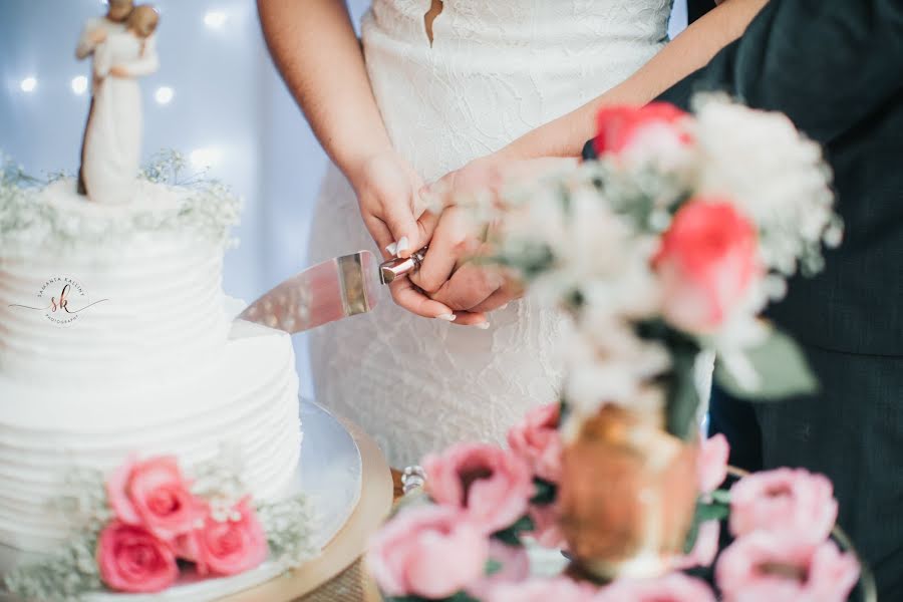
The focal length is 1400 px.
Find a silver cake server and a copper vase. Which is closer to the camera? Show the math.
Silver cake server: pixel (328, 292), depth ≈ 133.7 cm
Copper vase: pixel (627, 494), depth ≈ 84.0 cm
Compare the depths: 84.0 < 133.7
Answer: copper vase
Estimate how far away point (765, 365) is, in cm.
80.2
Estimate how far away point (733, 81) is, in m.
1.191
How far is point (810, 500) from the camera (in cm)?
91.1
